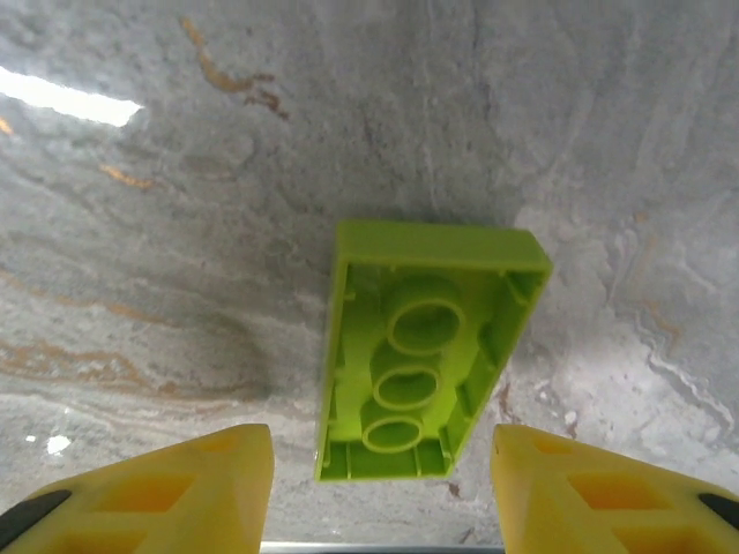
### According to the camera on the gripper, do we move up or down to point at the lime green lego located at <422, 352>?
[a] down
[b] up
b

### Estimate how far the lime green lego located at <422, 352> sits to the left or right of the gripper tips.
right by 7 mm

